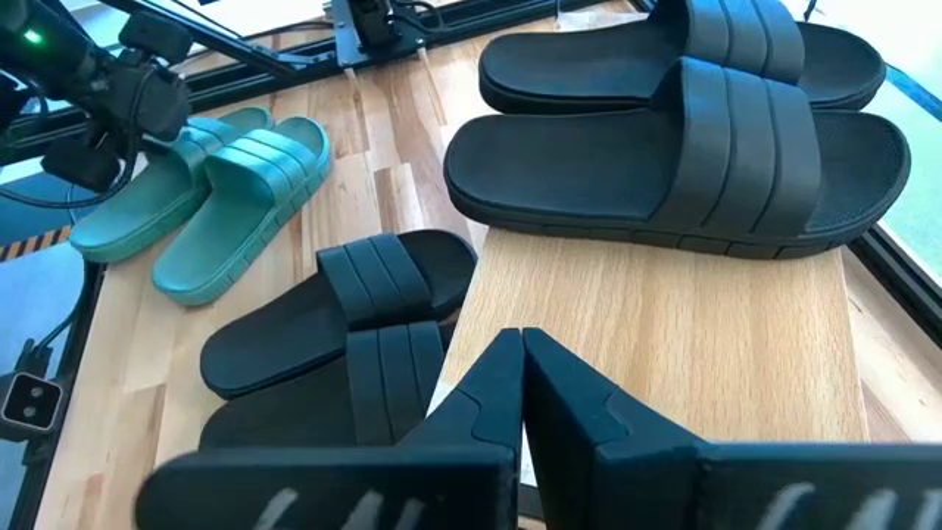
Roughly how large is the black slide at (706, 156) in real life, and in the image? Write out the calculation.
True size ≈ 24.3 cm
Opposite edges: (460, 128), (906, 180)
Size in pixels = √((906 − 460)² + (180 − 128)²) = 449 px
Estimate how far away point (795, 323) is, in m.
0.246
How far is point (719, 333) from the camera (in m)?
0.250
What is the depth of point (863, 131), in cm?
26.3
